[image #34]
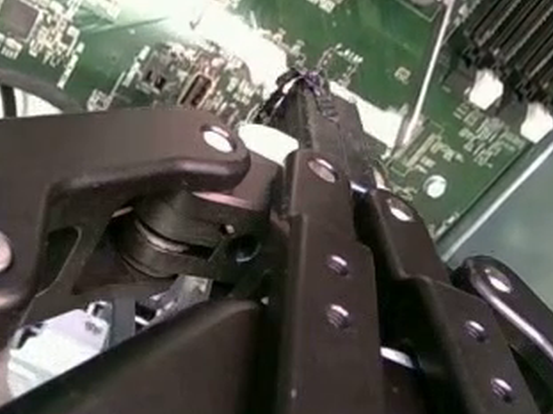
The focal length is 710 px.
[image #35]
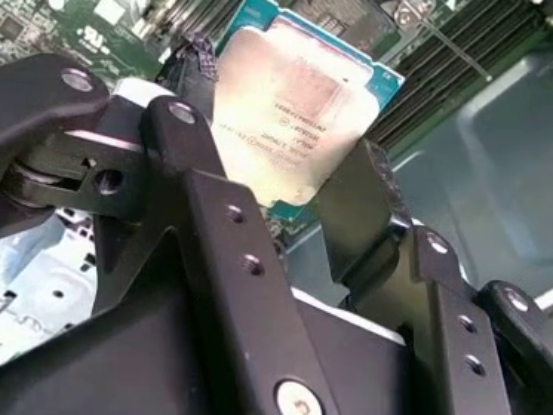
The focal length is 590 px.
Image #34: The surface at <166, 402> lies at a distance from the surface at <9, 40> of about 0.180 m.
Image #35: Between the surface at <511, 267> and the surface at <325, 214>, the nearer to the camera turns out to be the surface at <325, 214>.
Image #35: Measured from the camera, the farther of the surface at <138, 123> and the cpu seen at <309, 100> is the cpu seen at <309, 100>.
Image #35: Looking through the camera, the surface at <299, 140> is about 0.156 m away.
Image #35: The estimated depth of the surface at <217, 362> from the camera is 0.070 m.
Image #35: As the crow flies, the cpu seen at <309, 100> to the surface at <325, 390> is 0.092 m.
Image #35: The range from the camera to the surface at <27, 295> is 0.327 m.
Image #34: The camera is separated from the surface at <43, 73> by 0.226 m.
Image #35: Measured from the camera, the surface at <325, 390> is 0.070 m away.
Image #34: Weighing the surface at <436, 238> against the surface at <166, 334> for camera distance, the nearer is the surface at <166, 334>.
